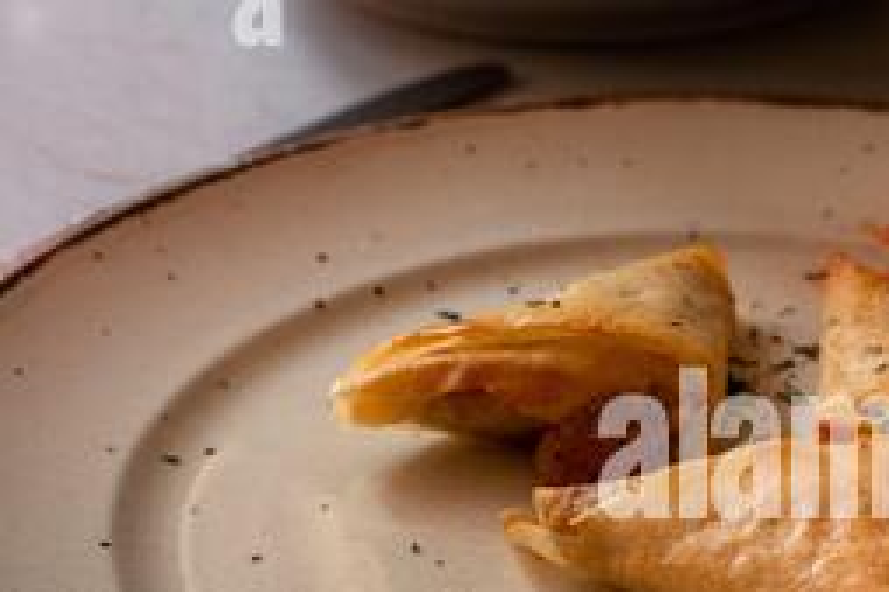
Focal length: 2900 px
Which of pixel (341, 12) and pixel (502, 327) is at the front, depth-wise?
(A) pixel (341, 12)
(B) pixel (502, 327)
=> (B) pixel (502, 327)
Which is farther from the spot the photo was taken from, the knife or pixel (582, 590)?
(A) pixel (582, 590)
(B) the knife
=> (B) the knife
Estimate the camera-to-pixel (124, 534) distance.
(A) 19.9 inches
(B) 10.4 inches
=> (A) 19.9 inches
